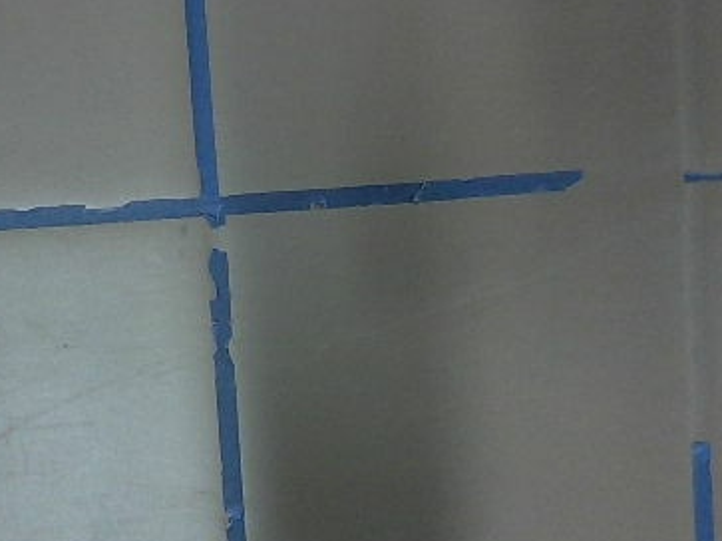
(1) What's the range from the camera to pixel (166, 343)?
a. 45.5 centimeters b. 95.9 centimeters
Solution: a.
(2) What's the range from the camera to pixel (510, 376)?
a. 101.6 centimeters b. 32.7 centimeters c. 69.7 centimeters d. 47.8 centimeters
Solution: d.
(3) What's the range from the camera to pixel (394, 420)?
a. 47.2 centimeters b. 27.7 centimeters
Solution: a.
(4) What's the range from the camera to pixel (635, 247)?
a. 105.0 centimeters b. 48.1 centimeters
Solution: b.
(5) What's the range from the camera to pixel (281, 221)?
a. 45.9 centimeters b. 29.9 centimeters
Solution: a.
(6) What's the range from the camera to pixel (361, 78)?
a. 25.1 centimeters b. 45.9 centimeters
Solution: b.
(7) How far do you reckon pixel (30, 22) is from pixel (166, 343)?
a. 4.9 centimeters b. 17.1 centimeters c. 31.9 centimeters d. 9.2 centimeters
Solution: b.
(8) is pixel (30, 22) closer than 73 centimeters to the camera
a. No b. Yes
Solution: b.
